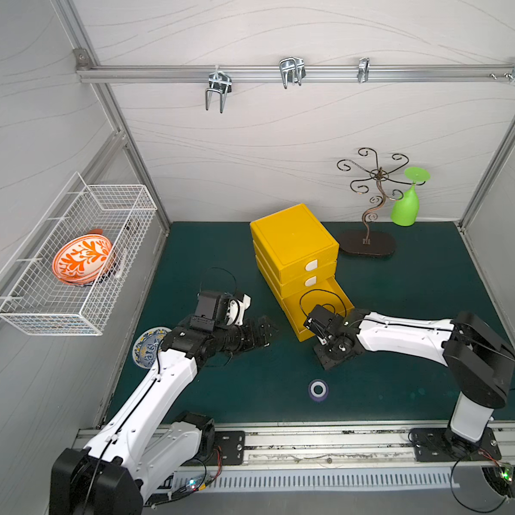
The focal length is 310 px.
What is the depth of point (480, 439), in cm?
62.5
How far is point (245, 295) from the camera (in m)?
0.785
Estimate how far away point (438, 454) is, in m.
0.744
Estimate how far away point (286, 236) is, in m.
0.901
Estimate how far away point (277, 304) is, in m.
1.006
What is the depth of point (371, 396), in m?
0.833
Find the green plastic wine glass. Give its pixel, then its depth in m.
(404, 211), 0.976 m
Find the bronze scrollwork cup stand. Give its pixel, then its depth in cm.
(364, 243), 115.8 cm
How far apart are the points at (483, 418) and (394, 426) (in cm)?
29.2
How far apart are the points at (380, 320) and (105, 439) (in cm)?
46.8
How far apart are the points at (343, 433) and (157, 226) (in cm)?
98.4
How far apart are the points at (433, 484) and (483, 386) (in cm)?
41.7
